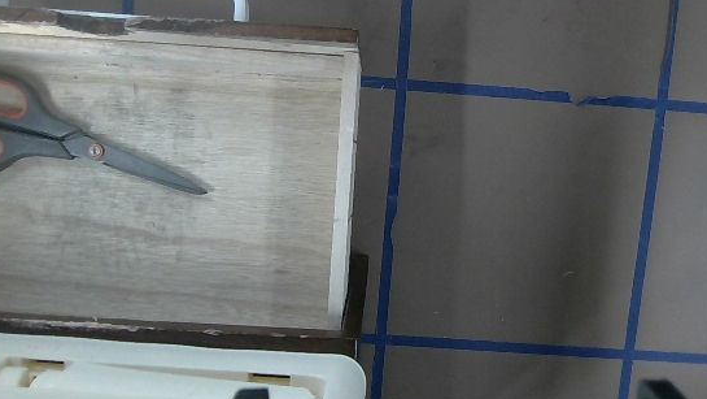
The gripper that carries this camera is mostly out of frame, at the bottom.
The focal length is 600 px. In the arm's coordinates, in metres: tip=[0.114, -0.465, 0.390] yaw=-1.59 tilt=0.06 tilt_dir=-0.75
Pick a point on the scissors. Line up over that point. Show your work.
Scissors: pixel (22, 130)
Where the gripper would land: (406, 215)
Gap right in the picture ~ -0.265 m
Gap up in the picture ~ 0.080 m
Picture right, in the arm's axes = (cos(yaw), sin(yaw)) = (cos(-1.59), sin(-1.59)) = (-0.019, -1.000)
Picture up, in the arm's axes = (-sin(yaw), cos(yaw)) = (1.000, -0.019)
Move = gap right * picture right + gap up * picture up = -0.265 * (-0.019, -1.000) + 0.080 * (1.000, -0.019) = (0.085, 0.263) m
Goal = tip + move = (0.114, -0.465) + (0.085, 0.263) = (0.199, -0.202) m
Distance to move = sqrt(0.085**2 + 0.263**2) = 0.276 m
Lined up to begin with (within 0.02 m)? 0.276 >= 0.02, so no
